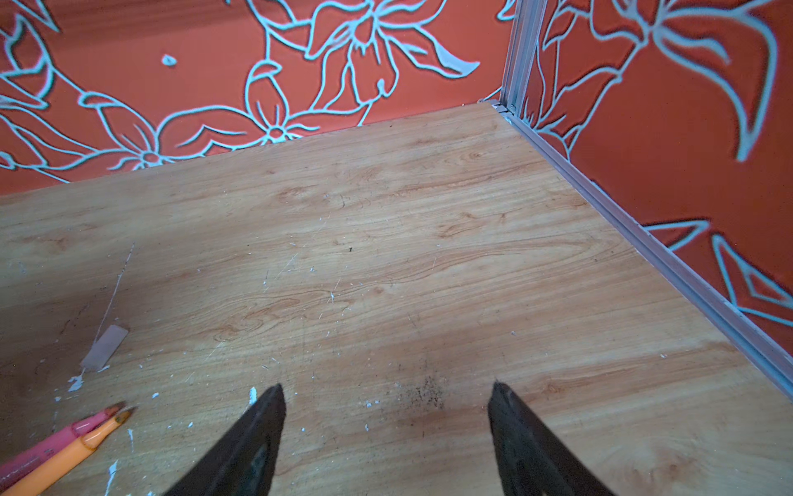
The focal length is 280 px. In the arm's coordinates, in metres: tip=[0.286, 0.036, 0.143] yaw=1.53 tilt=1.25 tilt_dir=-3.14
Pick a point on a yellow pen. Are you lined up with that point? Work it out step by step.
Yellow pen: pixel (59, 466)
Going straight down, the gripper lands at: (411, 464)
Error right in the image ≈ -0.252 m
Error up in the image ≈ 0.005 m
Image right, in the arm's axes = (cos(yaw), sin(yaw)) = (cos(1.53), sin(1.53)) = (0.041, 0.999)
Image up, in the arm's axes = (-sin(yaw), cos(yaw)) = (-0.999, 0.041)
Move = error right · image right + error up · image up = -0.252 · (0.041, 0.999) + 0.005 · (-0.999, 0.041) = (-0.015, -0.252) m
Target = tip + move = (0.286, 0.036) + (-0.015, -0.252) = (0.271, -0.216) m
Length of the move = √((-0.015)² + (-0.252)²) = 0.252 m
Lined up (within 0.02 m)? 0.252 ≥ 0.02, so no
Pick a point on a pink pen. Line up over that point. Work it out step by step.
Pink pen: pixel (86, 426)
Going straight down, the gripper lands at: (411, 464)
Error right in the image ≈ -0.250 m
Error up in the image ≈ 0.028 m
Image right, in the arm's axes = (cos(yaw), sin(yaw)) = (cos(1.53), sin(1.53)) = (0.041, 0.999)
Image up, in the arm's axes = (-sin(yaw), cos(yaw)) = (-0.999, 0.041)
Move = error right · image right + error up · image up = -0.250 · (0.041, 0.999) + 0.028 · (-0.999, 0.041) = (-0.038, -0.249) m
Target = tip + move = (0.286, 0.036) + (-0.038, -0.249) = (0.248, -0.213) m
Length of the move = √((-0.038)² + (-0.249)²) = 0.252 m
Lined up before the move (within 0.02 m)? 0.252 ≥ 0.02, so no
